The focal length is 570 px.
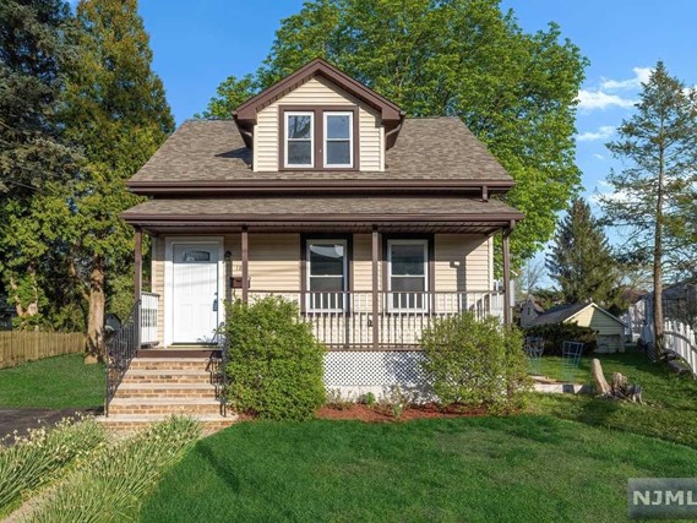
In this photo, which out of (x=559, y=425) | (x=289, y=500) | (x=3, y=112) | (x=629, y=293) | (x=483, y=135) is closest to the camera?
(x=289, y=500)

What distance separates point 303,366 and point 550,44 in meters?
19.7

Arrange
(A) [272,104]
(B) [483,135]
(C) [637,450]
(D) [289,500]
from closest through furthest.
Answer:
(D) [289,500] < (C) [637,450] < (A) [272,104] < (B) [483,135]

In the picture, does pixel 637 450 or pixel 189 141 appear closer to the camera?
pixel 637 450

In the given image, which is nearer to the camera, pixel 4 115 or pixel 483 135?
pixel 4 115

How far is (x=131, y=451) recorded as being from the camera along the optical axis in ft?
20.7

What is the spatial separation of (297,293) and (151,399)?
346 centimetres

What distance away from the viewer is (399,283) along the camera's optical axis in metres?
12.8

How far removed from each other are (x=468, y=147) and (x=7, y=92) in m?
12.2

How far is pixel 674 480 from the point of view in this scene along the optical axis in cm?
578

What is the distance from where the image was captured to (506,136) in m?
21.8

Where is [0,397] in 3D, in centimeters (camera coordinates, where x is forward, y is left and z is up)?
(1240, 767, -300)

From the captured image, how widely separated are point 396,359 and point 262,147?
19.3 ft

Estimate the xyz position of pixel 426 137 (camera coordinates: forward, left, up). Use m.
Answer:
(15.43, -2.10, 3.33)

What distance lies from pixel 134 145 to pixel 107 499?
56.1ft

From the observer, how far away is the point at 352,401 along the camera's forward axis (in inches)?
414

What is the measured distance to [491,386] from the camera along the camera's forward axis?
9.81 meters

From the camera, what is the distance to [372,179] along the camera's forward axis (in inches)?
500

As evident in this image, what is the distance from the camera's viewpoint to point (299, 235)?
12.7m

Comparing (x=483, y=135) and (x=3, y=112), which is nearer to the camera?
(x=3, y=112)

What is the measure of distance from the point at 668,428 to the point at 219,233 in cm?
920

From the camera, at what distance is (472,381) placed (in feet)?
32.3

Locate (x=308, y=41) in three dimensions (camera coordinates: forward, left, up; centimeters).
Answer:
(2293, 163, 887)
